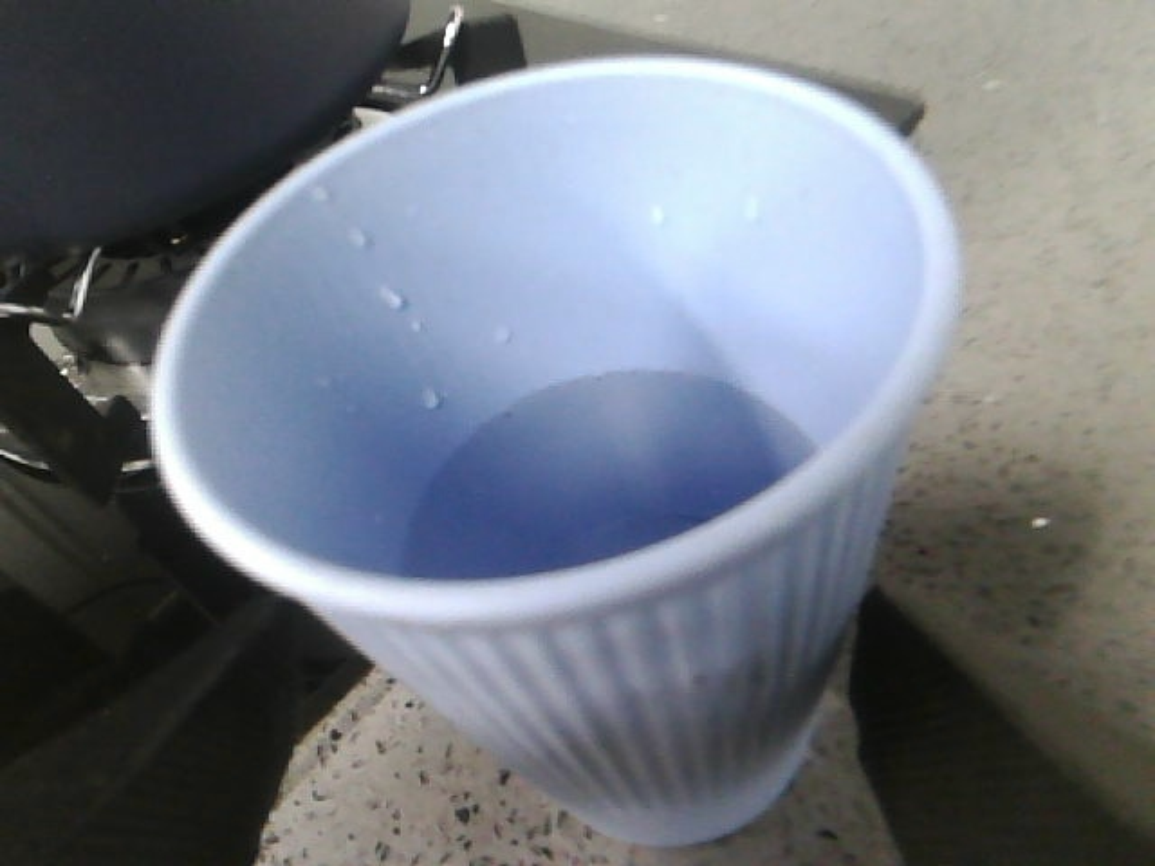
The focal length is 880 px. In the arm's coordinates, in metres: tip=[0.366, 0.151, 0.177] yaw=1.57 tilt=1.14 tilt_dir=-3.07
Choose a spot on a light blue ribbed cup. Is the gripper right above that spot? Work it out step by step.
Light blue ribbed cup: at (551, 226)
Where the gripper would land: (646, 812)
Gap right in the picture ≈ 0.002 m
Gap up in the picture ≈ 0.050 m
Picture right, in the arm's axes = (cos(yaw), sin(yaw)) = (cos(1.57), sin(1.57)) = (0.001, 1.000)
Picture up, in the arm's axes = (-sin(yaw), cos(yaw)) = (-1.000, 0.001)
Move = gap right × picture right + gap up × picture up = 0.002 × (0.001, 1.000) + 0.050 × (-1.000, 0.001) = (-0.050, 0.002) m
Target = tip + move = (0.366, 0.151) + (-0.050, 0.002) = (0.316, 0.153) m
Length of the move = √((-0.050)² + 0.002²) = 0.050 m
Lined up (within 0.02 m)? 0.050 ≥ 0.02, so no
